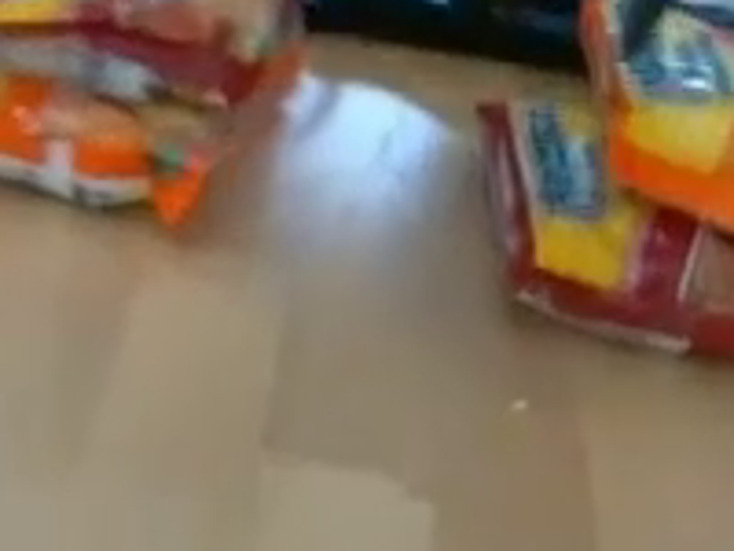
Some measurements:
Input: which of point column 218, row 321 and point column 335, row 119 does the camera see from farther away
Output: The farther one is point column 335, row 119.
Input: If you measured from the camera, would point column 119, row 420 or point column 284, row 126 be closer?
Output: Point column 119, row 420 is closest.
Input: What depth would a depth sensor at the camera report for point column 691, row 170?
Output: Depth: 37.3 cm.
